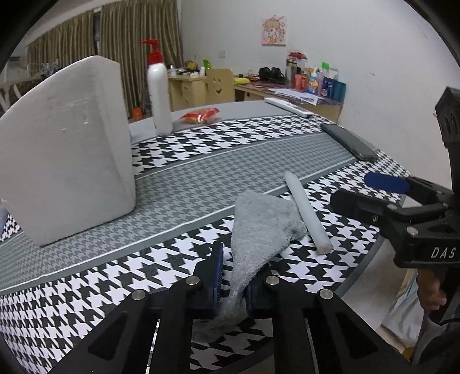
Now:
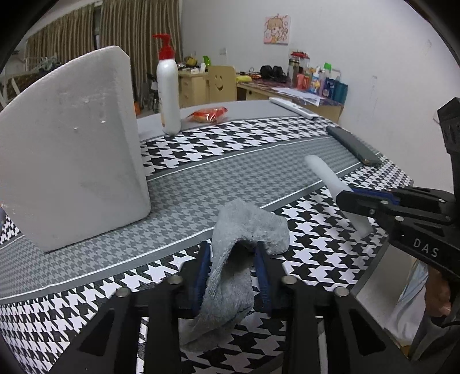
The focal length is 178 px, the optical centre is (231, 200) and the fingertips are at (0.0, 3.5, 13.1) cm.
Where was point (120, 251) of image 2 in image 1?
[105, 244]
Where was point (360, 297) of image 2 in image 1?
[349, 297]
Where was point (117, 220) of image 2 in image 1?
[103, 215]
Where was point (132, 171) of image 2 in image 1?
[113, 167]
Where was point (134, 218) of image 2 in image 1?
[118, 213]
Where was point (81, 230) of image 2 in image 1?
[71, 225]
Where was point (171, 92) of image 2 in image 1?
[161, 96]
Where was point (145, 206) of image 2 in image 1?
[127, 201]
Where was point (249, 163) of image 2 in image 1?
[235, 160]
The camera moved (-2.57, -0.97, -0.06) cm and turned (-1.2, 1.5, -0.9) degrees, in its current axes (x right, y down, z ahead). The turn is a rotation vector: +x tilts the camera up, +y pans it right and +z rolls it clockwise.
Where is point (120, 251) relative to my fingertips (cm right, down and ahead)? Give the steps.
Same point in image 1: (105, 244)
Lens distortion: too large to triangulate
Depth: about 13.9 cm
Right of the camera: about -10.5 cm
Down from the camera: about 4.9 cm
From the fingertips = (right, down, depth) - fingertips = (-10.5, 4.9, 13.9) - (0.0, 3.5, 13.1) = (-10.5, 1.4, 0.8) cm
Between the fingers? no
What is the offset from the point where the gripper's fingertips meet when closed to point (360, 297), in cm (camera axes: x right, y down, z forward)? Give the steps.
Same point in image 1: (349, 297)
Lens distortion: too large to triangulate
Depth: about 11.3 cm
Right of the camera: about 12.0 cm
Down from the camera: about 9.1 cm
From the fingertips = (right, down, depth) - fingertips = (12.0, 9.1, 11.3) - (0.0, 3.5, 13.1) = (12.0, 5.6, -1.8) cm
Between the fingers? no
